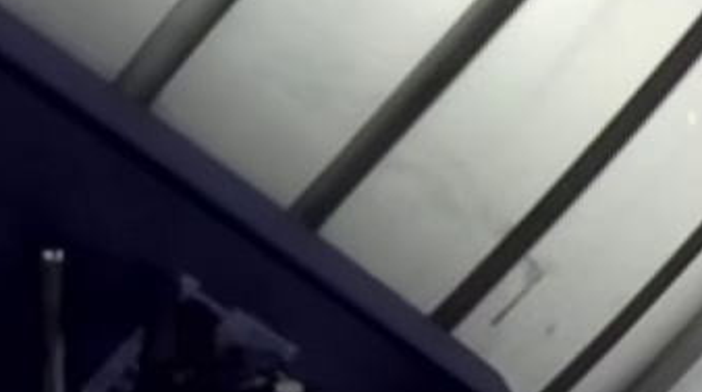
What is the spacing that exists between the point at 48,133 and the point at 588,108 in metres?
0.128

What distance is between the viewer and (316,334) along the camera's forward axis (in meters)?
0.190

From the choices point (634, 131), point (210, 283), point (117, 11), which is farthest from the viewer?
point (634, 131)

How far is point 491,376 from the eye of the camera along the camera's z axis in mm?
201

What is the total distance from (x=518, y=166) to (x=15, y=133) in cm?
11.8

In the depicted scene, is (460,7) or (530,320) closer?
(460,7)

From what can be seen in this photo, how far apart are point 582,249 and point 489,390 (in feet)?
0.161

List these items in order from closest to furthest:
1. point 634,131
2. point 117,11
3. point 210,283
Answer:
point 117,11 → point 210,283 → point 634,131

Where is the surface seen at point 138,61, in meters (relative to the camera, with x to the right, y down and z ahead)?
(-0.045, -0.029, 0.165)

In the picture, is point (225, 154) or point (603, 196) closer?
point (225, 154)

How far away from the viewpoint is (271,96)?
0.172 m

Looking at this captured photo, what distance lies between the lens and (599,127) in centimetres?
19.6

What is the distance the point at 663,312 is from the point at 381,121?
0.113m

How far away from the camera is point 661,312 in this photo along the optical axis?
0.230m

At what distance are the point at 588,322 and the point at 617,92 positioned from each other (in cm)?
6.8

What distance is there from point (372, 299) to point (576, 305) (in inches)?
2.80

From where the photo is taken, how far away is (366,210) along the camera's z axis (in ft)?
0.622

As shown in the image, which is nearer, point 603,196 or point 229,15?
point 229,15

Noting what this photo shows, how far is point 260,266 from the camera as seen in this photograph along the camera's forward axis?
0.178m

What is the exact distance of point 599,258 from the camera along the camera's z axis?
21.3 cm

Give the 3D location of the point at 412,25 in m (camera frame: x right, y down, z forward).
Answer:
(0.014, -0.038, 0.174)

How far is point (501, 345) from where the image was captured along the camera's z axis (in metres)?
0.216

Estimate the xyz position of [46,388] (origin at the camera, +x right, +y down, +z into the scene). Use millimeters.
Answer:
(-68, 43, 166)
